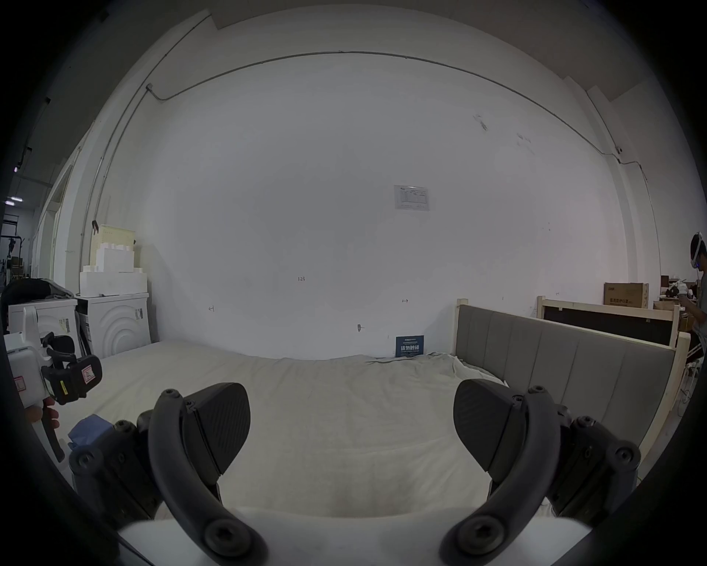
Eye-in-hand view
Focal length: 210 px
In camera coordinates, the spot at (495,130) has a depth of 1.21 m.
The estimated depth of the spot at (473,133) from the camera is 1.20 m.
Looking through the camera, the spot at (516,221) is about 1.22 m away.
In this image, the depth of the spot at (394,100) is roughly 1.18 m.
When the spot at (371,371) and the spot at (297,354) are compared by distance to the camera, the closer is the spot at (371,371).
